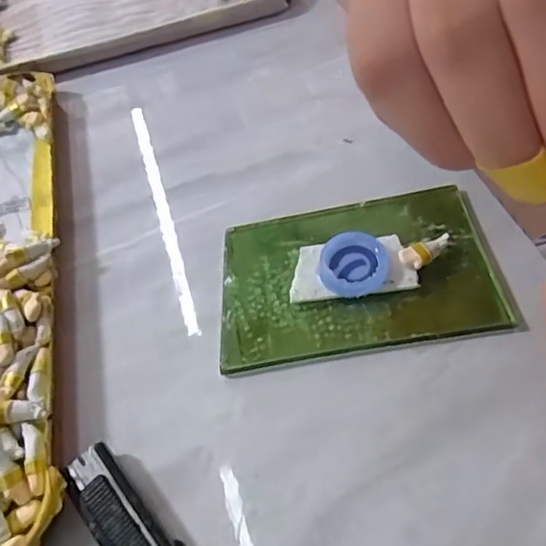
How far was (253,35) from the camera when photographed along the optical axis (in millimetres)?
319

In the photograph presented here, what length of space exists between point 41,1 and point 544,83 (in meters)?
0.366

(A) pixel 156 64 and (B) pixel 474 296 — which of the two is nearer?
(B) pixel 474 296

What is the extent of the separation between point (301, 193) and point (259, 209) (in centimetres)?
2.0

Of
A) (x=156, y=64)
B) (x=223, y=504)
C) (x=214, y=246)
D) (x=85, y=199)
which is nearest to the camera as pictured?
(x=223, y=504)

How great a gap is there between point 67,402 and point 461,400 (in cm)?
13.6

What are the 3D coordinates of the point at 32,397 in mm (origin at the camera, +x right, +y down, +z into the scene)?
(-78, 40, 196)

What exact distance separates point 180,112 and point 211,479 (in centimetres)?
18.5

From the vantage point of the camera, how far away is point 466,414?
181mm

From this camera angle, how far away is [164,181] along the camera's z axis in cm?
26.3

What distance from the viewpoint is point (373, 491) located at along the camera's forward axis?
0.175m

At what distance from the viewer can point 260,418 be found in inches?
7.62

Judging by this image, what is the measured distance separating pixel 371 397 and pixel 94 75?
24.2 cm

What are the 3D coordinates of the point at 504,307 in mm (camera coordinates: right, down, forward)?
(85, 13, 196)

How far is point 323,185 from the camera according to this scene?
24.9cm

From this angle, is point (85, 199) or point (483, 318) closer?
point (483, 318)

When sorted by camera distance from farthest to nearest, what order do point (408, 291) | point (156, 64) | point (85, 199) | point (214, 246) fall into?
point (156, 64), point (85, 199), point (214, 246), point (408, 291)

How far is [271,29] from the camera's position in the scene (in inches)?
12.62

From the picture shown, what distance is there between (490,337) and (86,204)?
185 millimetres

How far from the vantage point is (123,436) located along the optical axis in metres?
0.197

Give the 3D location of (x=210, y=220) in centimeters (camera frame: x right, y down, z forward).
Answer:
(-2.7, -2.4, 24.6)

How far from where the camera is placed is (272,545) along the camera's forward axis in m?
0.171
